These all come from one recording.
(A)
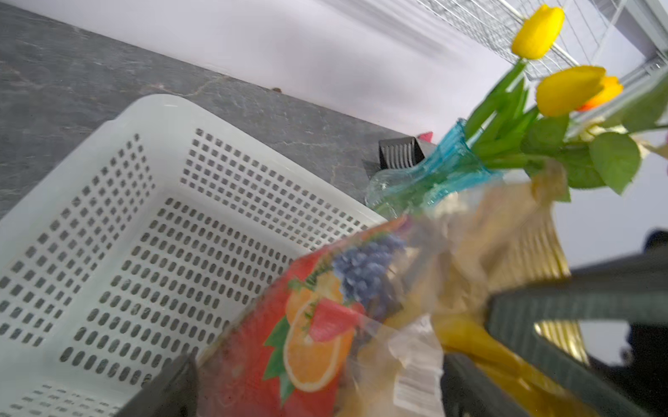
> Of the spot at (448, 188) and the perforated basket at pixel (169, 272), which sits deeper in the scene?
the spot at (448, 188)
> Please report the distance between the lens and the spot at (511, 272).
around 10.6 cm
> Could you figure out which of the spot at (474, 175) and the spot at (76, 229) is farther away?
the spot at (474, 175)
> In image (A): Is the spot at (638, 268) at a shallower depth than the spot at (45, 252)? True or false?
true
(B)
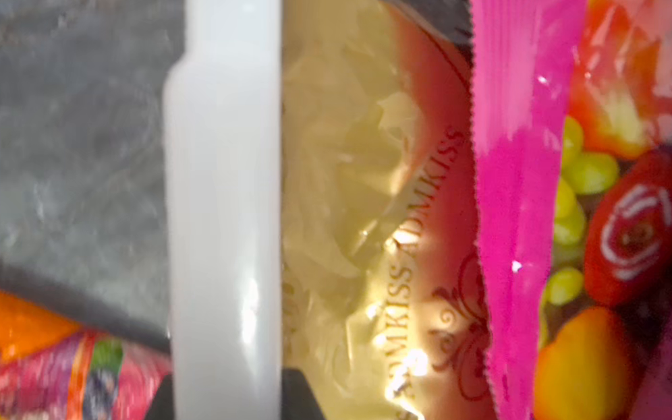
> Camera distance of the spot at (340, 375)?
around 11.4 cm
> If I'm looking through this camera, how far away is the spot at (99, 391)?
around 14.9 cm
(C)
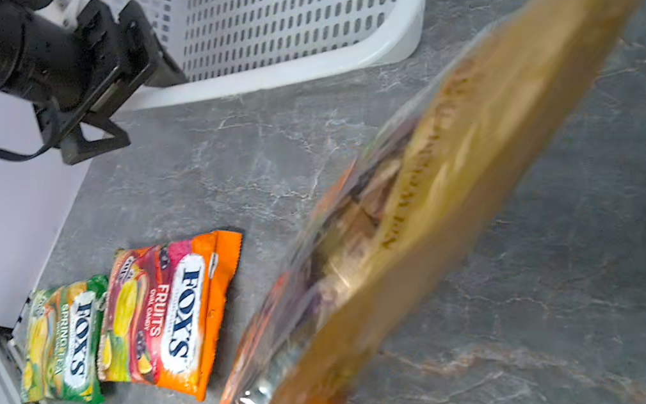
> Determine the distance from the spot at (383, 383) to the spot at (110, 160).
around 40.8 cm
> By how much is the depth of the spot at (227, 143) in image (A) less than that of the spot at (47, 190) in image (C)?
31.0 cm
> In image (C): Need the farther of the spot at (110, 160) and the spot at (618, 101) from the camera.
the spot at (110, 160)
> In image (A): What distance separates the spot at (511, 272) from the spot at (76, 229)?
around 27.0 cm
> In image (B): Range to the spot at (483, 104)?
around 11.2 cm
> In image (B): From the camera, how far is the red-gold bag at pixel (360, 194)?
around 12.1 cm
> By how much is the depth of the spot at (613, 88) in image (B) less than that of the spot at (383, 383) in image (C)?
14.6 cm
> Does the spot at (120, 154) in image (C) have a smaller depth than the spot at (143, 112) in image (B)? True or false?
false
